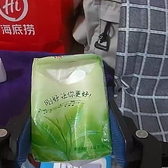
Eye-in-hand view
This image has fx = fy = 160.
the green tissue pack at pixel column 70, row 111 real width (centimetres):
5
